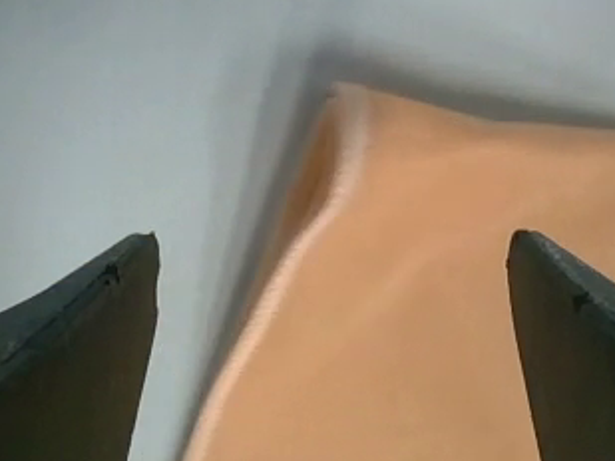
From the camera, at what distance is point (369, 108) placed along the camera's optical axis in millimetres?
196

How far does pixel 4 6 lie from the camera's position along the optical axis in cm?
17.2

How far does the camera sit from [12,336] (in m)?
0.10

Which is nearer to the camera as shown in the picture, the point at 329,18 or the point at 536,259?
the point at 536,259

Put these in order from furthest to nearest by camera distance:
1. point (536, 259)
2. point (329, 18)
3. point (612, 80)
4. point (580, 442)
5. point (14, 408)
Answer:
point (612, 80)
point (329, 18)
point (536, 259)
point (580, 442)
point (14, 408)

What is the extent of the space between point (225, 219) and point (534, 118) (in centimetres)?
10.4

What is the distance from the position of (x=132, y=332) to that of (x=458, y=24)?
0.436ft

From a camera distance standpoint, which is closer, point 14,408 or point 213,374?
point 14,408

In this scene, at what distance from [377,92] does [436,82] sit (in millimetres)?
30

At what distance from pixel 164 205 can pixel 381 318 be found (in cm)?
8.4

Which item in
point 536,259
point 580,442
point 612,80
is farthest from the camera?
point 612,80

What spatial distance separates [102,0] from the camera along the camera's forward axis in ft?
0.59

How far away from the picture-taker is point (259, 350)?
24.3 centimetres

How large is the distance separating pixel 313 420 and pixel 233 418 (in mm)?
29

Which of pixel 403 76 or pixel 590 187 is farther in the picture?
pixel 590 187

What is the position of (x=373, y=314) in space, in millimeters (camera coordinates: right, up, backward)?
(21, -26, -252)

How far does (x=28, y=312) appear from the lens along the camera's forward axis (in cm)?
10.5

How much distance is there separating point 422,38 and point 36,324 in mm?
148

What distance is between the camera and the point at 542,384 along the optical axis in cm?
13.1

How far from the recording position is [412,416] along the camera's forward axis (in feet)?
0.94

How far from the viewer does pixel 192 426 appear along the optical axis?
25.3cm

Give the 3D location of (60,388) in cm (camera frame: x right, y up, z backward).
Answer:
(-3.1, -2.0, -10.1)

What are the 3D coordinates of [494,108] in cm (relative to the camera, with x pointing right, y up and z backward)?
(5.8, 3.9, -23.6)
